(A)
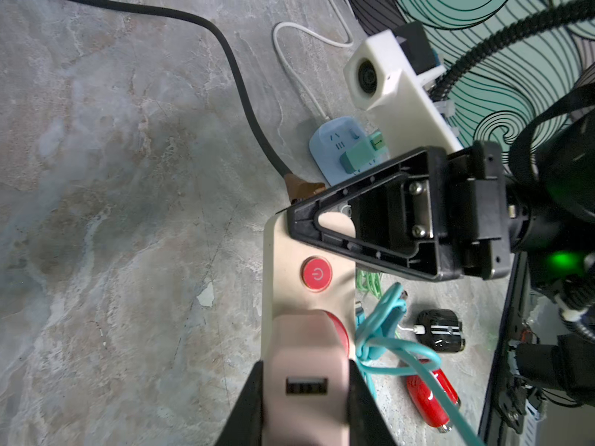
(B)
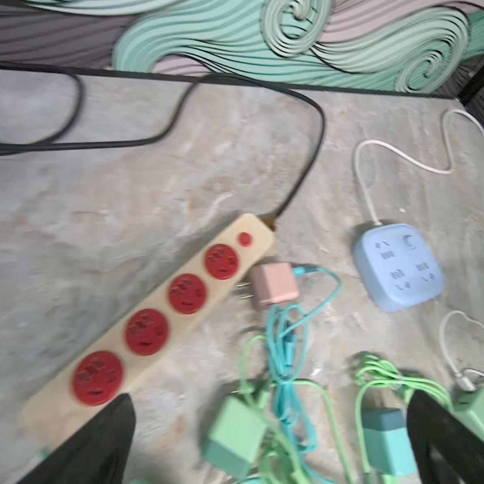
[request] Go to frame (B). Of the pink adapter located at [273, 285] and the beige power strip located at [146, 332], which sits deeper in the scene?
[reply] pink adapter
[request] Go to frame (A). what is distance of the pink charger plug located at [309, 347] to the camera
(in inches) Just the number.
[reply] 3.0
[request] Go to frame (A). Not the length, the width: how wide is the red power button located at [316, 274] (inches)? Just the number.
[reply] 0.6
